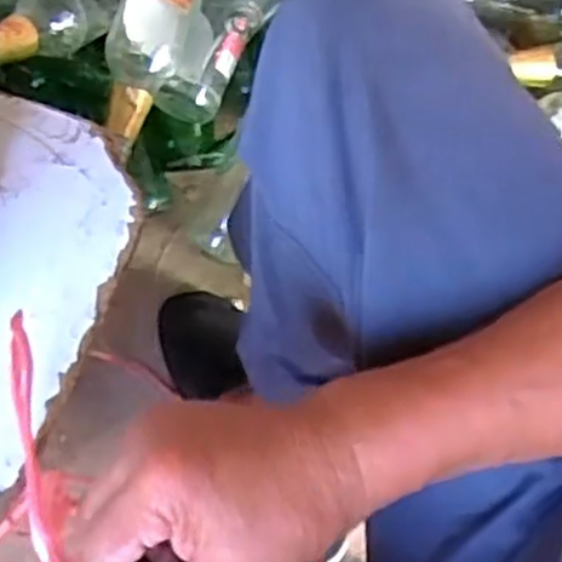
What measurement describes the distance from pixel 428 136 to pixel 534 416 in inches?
5.33

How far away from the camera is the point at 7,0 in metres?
0.761

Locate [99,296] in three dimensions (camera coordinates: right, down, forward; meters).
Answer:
(-0.113, 0.008, 0.558)

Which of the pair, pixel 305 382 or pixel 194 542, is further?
pixel 305 382

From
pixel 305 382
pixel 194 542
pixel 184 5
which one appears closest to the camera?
pixel 194 542

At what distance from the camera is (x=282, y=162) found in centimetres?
48.1

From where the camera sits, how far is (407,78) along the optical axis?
0.446 meters

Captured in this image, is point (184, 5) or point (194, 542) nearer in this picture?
point (194, 542)

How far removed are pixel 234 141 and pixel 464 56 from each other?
0.415 m

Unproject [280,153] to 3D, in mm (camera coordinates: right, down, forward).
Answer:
(0, -69, 480)

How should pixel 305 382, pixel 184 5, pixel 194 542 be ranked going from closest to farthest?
pixel 194 542
pixel 305 382
pixel 184 5

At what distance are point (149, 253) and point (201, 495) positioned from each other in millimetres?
531

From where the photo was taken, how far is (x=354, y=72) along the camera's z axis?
441 mm

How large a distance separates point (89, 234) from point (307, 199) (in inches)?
6.77

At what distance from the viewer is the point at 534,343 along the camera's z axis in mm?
401

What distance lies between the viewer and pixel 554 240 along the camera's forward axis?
0.443 metres

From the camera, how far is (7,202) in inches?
22.75

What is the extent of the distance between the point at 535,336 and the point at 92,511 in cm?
20.3

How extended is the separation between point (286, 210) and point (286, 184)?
0.63 inches

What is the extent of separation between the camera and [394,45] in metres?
0.446

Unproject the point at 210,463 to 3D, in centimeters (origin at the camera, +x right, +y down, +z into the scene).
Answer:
(-2.9, 7.1, 37.5)

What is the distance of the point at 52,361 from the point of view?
1.763 ft
